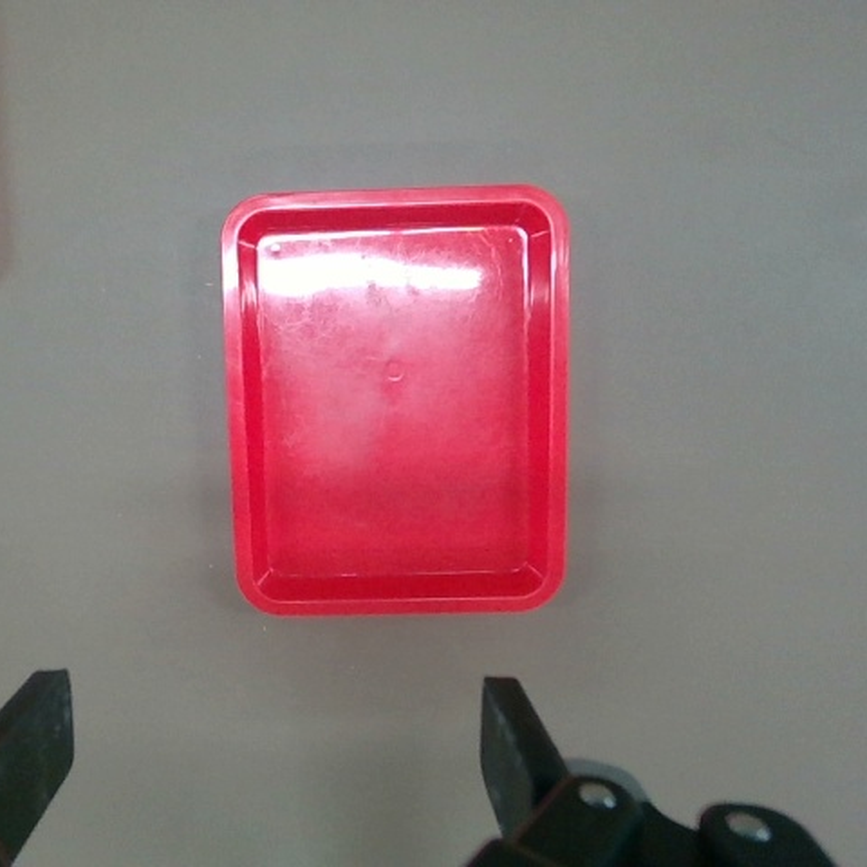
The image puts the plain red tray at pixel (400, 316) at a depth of 56.4 cm.
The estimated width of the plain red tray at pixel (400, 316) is 26.0 cm.
